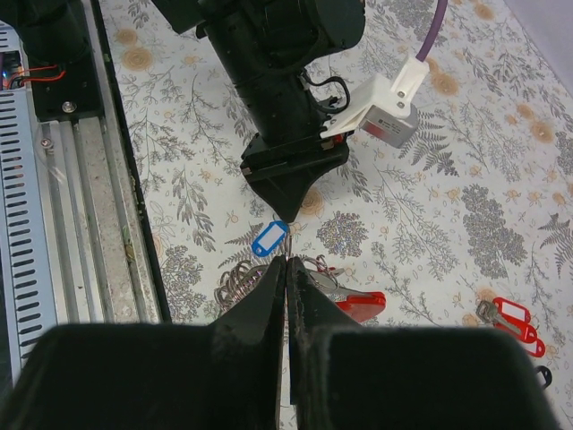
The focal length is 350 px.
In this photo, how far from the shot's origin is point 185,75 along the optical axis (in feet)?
1.507

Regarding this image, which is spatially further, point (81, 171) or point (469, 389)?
point (81, 171)

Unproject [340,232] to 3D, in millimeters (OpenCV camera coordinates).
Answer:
(61, 16, 418)

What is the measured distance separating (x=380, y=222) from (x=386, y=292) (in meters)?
0.086

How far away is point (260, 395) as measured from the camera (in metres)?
0.056

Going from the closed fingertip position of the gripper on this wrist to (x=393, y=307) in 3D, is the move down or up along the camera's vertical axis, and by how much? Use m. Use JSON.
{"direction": "down", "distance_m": 0.082}

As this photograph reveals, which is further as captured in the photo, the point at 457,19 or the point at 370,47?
the point at 457,19

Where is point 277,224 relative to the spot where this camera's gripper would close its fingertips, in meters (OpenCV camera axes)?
(-0.013, -0.012, 0.256)

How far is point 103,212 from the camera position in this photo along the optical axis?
14.77 inches

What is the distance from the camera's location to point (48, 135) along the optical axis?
39.4 cm

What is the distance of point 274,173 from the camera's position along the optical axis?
1.060ft

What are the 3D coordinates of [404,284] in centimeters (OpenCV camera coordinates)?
(13.4, 7.6, 40.9)

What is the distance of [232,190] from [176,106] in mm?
135

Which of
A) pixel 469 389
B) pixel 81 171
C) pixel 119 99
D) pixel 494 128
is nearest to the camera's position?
pixel 469 389

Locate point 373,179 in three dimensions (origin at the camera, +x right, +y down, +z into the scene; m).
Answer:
(0.109, -0.051, 0.454)

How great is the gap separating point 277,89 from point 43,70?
0.322m

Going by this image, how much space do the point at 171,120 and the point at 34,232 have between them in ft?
0.635

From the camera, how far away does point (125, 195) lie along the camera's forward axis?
38.5 cm

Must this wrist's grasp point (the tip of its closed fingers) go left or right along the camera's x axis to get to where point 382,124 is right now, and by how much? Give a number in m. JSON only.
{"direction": "right", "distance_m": 0.074}

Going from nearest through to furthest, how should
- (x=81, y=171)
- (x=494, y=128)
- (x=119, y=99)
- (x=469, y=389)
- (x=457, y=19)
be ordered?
1. (x=469, y=389)
2. (x=81, y=171)
3. (x=119, y=99)
4. (x=494, y=128)
5. (x=457, y=19)

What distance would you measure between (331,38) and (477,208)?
352mm

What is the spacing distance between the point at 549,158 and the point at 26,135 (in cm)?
70.6

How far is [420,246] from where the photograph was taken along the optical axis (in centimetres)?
43.1

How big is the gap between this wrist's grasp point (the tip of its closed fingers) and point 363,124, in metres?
0.174

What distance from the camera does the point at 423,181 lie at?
1.535 ft

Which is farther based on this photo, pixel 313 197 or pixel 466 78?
pixel 466 78

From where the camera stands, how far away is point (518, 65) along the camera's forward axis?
0.596 m
